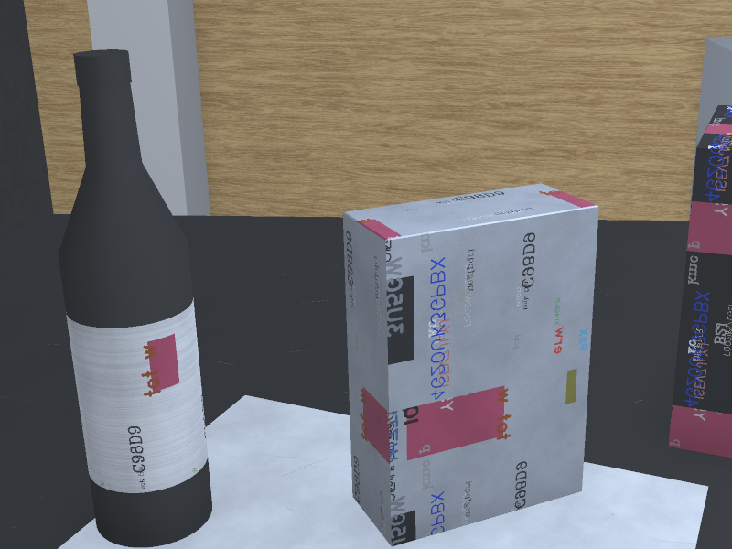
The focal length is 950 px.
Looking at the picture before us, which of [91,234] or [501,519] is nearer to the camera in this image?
[91,234]

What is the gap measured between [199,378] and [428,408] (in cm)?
14.6

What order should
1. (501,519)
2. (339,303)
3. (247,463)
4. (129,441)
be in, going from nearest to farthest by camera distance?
(129,441) < (501,519) < (247,463) < (339,303)

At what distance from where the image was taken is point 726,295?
64.7 cm

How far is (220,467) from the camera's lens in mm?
689

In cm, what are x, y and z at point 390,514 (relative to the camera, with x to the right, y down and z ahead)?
(1.5, 14.8, 58.7)

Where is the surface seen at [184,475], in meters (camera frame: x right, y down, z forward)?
(-0.114, 0.126, 0.597)

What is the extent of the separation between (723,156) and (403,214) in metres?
0.219

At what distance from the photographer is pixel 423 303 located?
0.548m

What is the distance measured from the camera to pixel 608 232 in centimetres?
118.9

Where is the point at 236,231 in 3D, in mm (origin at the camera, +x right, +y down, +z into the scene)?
(-168, -56, 1236)

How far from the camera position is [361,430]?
60.9 cm

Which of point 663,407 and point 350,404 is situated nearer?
point 350,404

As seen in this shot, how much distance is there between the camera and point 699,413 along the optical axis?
68.2 centimetres

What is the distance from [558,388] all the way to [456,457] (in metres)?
0.081

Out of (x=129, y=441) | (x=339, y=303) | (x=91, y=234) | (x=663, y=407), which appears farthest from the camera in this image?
(x=339, y=303)

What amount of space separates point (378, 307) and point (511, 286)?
8.3cm

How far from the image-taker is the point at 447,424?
1.910 ft

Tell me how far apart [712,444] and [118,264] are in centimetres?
43.5

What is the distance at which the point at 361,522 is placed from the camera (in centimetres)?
62.0

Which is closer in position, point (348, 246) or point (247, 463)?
point (348, 246)

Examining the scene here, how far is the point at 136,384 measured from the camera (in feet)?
1.845

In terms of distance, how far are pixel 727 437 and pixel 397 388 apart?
0.272 meters
